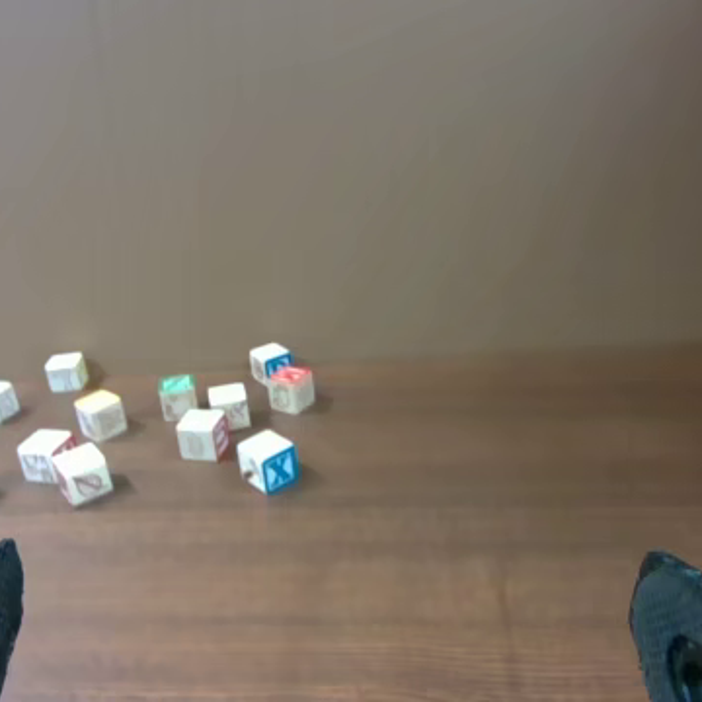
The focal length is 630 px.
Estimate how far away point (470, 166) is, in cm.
57.1
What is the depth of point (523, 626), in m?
0.327
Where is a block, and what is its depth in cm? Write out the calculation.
Location: (266, 451)
Edges: (255, 435), (281, 487)
Size in the image = √((281 − 255)² + (487 − 435)²) = 58 px
True size ≈ 4.2 cm
Distance from the camera = focal length × true size / size in the image = 630 × 4.2 / 58 = 45.6 cm
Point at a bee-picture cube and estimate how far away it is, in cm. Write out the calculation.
Location: (201, 428)
Edges: (178, 435), (227, 435)
Size in the image = 227 − 178 = 49 px
True size ≈ 3.8 cm
Distance from the camera = focal length × true size / size in the image = 630 × 3.8 / 49 = 48.9 cm
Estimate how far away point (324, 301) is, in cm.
62.7
